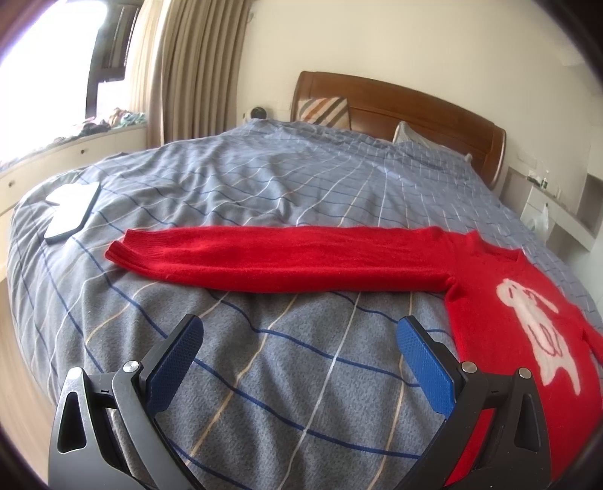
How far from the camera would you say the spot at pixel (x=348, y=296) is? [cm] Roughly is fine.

18 cm.

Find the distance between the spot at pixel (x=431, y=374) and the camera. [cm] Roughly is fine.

7 cm.

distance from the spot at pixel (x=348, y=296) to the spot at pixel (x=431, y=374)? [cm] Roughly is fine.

11 cm.

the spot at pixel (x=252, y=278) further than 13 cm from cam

Yes.

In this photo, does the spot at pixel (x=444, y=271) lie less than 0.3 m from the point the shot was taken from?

Yes.

